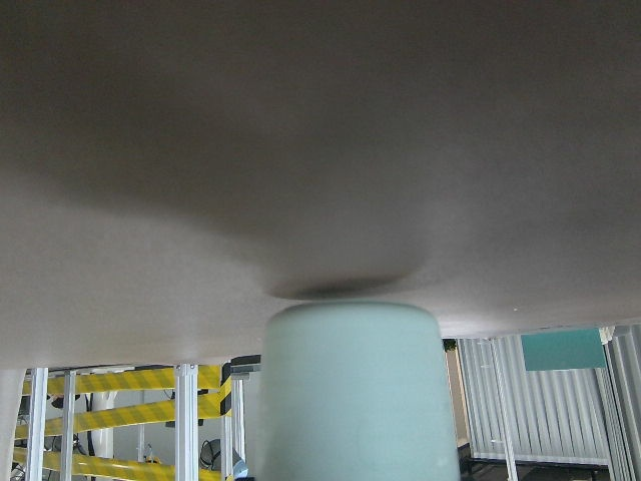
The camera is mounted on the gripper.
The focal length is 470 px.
Operator: Does the surface at (543, 176) or the surface at (192, 274) sit farther from the camera? Use a full sentence.
Robot: Between the surface at (543, 176) and the surface at (192, 274), the object deeper in the scene is the surface at (192, 274).
Operator: Point to the mint-green cup.
Robot: (352, 391)
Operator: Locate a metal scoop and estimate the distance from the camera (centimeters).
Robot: I can't answer that: there isn't a metal scoop in the photo.
